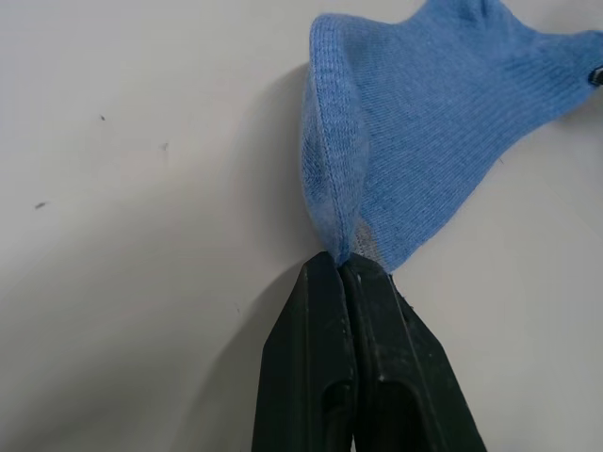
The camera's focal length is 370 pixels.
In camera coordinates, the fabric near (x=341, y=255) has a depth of 8.4 cm.
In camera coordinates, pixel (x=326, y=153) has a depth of 8.9 cm.
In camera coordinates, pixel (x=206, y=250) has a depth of 10.4 cm.
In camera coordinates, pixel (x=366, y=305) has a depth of 6.8 cm.
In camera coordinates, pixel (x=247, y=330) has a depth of 9.8 cm.
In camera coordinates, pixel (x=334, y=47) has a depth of 10.1 cm.
